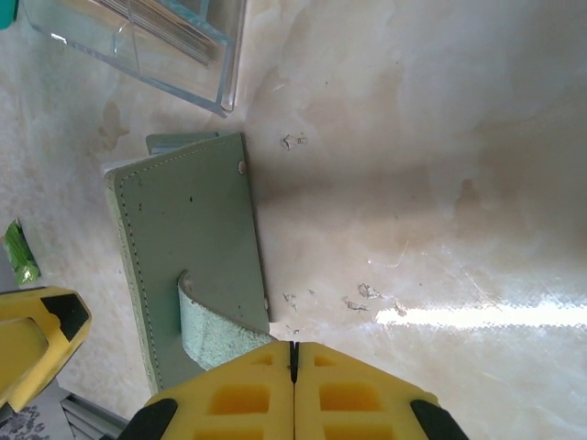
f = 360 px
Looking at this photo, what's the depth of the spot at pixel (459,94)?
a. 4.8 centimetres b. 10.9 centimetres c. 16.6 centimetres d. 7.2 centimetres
b

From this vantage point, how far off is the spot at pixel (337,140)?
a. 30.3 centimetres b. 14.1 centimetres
b

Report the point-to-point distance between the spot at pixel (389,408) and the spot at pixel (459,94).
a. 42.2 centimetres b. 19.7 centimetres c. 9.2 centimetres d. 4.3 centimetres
c

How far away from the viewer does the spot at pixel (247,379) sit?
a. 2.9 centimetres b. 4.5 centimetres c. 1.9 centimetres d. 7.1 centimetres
d

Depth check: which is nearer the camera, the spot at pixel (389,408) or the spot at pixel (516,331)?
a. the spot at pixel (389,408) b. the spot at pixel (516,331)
a

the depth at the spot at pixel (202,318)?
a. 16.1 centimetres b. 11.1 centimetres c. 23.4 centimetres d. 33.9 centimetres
b

